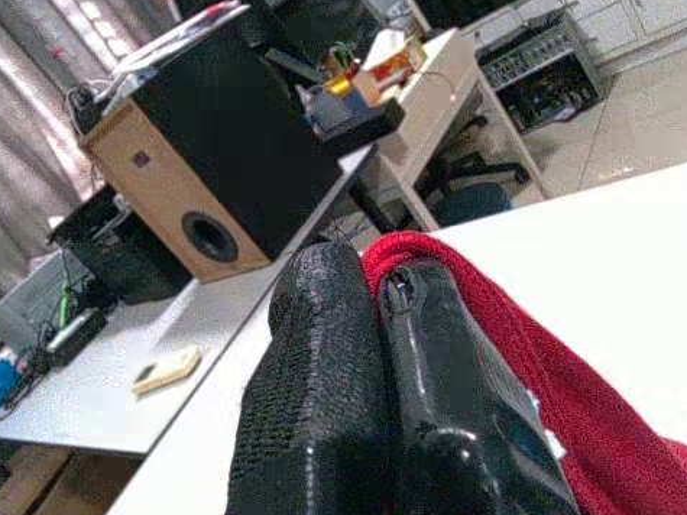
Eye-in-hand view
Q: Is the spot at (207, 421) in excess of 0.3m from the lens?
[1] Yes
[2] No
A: 1
